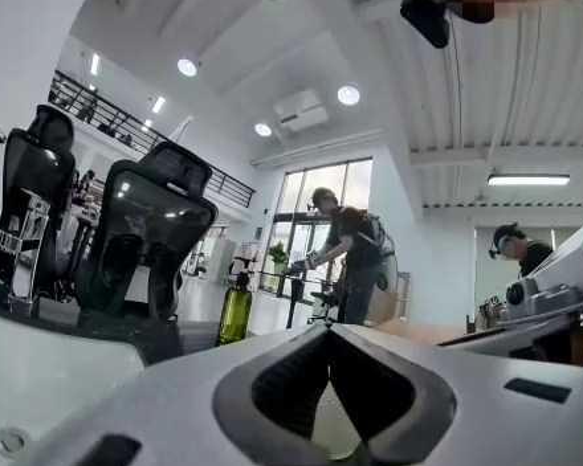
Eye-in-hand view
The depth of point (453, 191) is two hundred fifty-two centimetres.
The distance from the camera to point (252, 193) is five hundred sixty-four centimetres.
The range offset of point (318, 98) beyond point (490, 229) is one hundred five centimetres.
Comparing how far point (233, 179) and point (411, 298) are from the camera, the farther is point (233, 179).
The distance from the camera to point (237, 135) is five hundred five centimetres.
